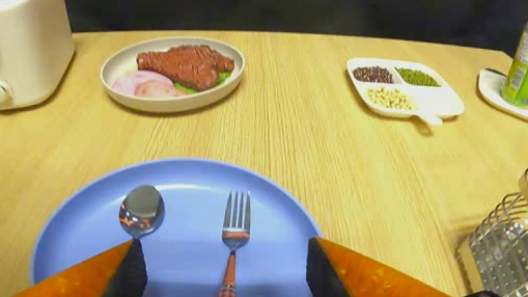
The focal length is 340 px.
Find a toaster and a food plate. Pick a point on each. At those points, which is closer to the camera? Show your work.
Toaster: pixel (12, 31), depth ≈ 35.0 cm
Food plate: pixel (118, 65), depth ≈ 50.1 cm
Comparison: 35.0 < 50.1
Closer to the camera: toaster
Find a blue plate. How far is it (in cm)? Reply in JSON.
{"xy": [81, 232], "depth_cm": 23.6}
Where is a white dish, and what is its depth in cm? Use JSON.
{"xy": [492, 78], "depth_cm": 46.4}
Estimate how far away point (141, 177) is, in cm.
28.0
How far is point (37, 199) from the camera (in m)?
0.28
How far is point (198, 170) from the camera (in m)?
0.29
